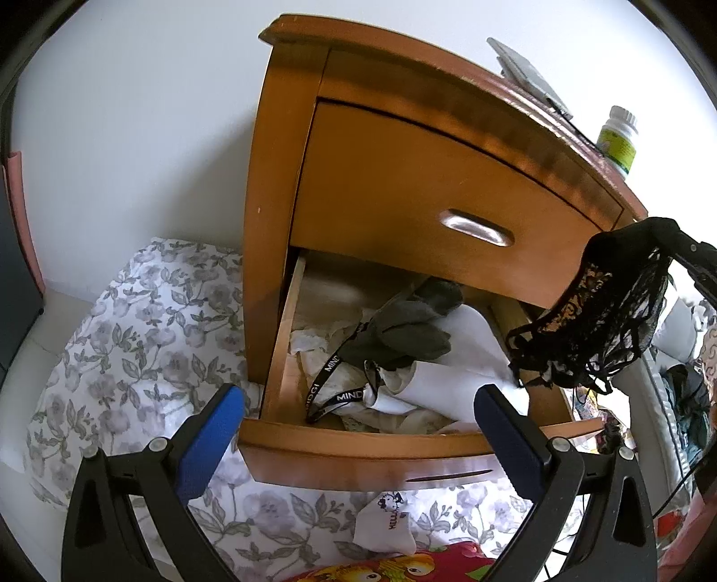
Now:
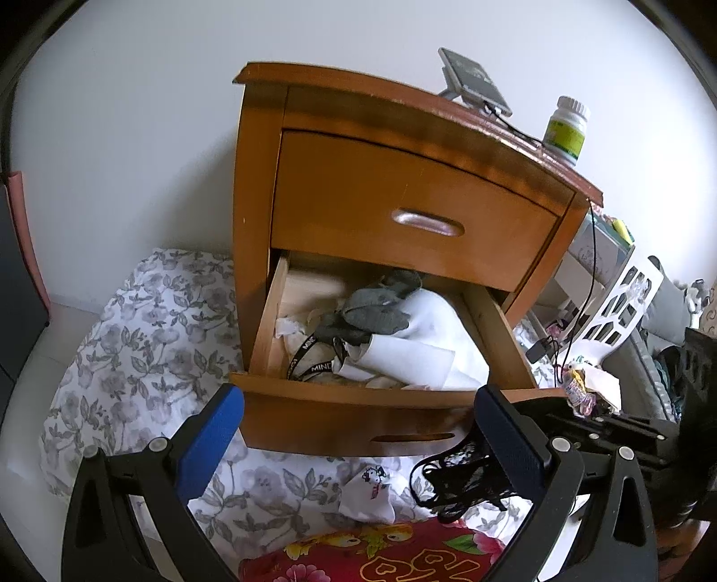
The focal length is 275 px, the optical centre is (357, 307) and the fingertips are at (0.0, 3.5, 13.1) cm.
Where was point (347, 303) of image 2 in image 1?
[378, 318]
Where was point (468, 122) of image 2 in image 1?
[538, 118]
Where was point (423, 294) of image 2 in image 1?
[463, 310]
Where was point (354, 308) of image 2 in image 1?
[392, 326]
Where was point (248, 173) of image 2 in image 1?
[269, 151]
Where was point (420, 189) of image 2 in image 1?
[474, 190]
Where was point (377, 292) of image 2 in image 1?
[413, 305]
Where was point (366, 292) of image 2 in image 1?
[401, 305]
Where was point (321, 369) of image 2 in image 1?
[349, 398]
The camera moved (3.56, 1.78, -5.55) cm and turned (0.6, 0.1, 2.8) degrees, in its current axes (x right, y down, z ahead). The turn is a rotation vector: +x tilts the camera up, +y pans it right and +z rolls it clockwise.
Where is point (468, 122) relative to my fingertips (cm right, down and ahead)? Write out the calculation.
Match in image 1: (538, 118)
Lens distortion: too large to triangulate
Depth ≈ 20.6 cm
Right of the camera ≈ 10.7 cm
Down from the camera ≈ -17.9 cm
From the fingertips = (right, down, depth) − fingertips = (10.7, -17.9, 20.6) − (0.0, 3.5, 13.1) = (10.7, -21.4, 7.5) cm
Is that point where the fingertips would close? no
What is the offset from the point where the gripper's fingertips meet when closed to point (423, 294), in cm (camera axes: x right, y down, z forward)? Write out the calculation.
Match in image 1: (463, 310)
Lens distortion: too large to triangulate
Depth ≈ 37.6 cm
Right of the camera ≈ 9.2 cm
Down from the camera ≈ -1.8 cm
From the fingertips = (right, down, depth) − fingertips = (9.2, -1.8, 37.6) − (0.0, 3.5, 13.1) = (9.2, -5.3, 24.5) cm
Is that point where the fingertips would close? no
